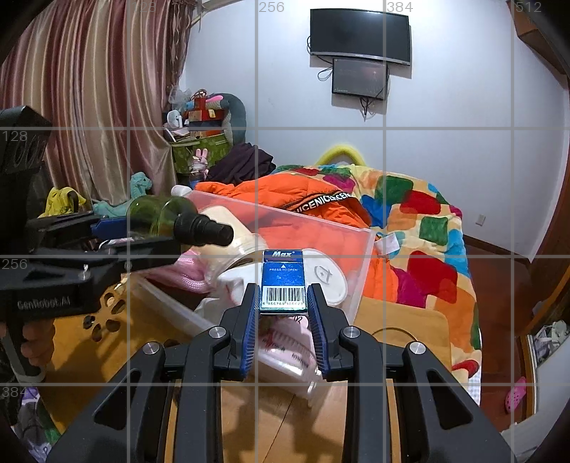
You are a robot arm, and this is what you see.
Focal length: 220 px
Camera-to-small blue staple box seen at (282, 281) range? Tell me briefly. The depth is 13 centimeters.
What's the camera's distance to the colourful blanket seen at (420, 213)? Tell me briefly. 61 centimeters from the camera.
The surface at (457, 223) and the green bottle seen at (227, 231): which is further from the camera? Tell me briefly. The surface at (457, 223) is the more distant one.
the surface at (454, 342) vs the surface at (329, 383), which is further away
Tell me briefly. The surface at (454, 342) is farther.
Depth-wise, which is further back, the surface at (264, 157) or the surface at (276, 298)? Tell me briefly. It would be the surface at (264, 157).
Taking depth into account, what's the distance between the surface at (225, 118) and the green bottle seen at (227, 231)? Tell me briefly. They're about 187 centimeters apart.
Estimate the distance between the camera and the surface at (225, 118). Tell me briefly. I'd say 164 centimeters.
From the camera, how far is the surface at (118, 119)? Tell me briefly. 123 centimeters.
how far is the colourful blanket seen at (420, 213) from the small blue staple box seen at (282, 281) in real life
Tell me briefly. Just about 67 centimeters.
